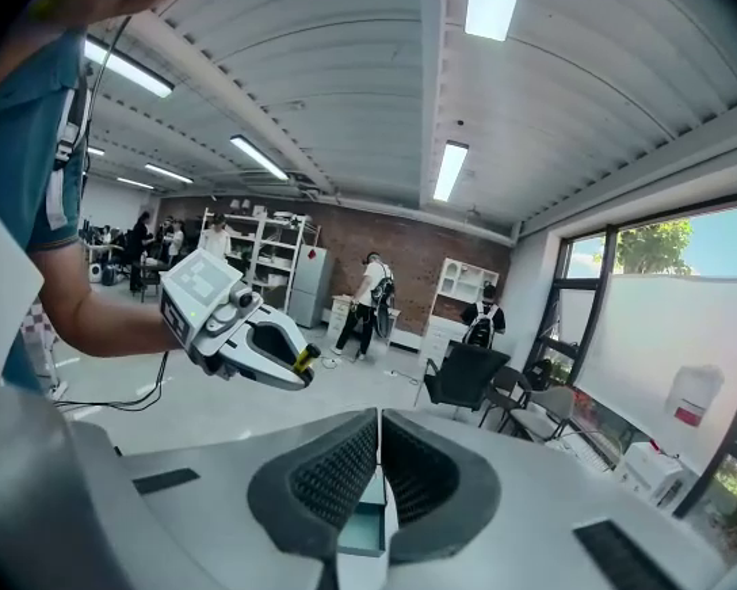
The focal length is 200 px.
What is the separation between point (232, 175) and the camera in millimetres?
4498

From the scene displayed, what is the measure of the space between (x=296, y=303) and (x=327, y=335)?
103.1 centimetres

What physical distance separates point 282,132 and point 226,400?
12.824 ft

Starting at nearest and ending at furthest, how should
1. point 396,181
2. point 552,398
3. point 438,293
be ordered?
point 552,398 → point 396,181 → point 438,293

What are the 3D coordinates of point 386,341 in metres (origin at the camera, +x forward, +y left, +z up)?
(4.315, -0.392, -0.995)

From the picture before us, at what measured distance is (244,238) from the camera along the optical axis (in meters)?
4.69

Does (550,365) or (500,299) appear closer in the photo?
(550,365)

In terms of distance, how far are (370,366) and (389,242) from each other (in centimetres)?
287.3

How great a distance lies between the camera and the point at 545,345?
276.1cm

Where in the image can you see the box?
(361, 528)

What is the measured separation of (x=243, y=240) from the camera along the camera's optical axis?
15.875 feet

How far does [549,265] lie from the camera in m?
2.88

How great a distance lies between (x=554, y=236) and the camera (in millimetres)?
2820

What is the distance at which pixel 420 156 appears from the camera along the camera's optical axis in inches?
108.85

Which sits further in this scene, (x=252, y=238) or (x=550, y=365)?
(x=252, y=238)

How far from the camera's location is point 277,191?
16.078ft

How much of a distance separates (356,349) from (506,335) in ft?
10.02

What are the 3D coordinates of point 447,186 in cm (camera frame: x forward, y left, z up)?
(264.4, -112.4, 157.5)
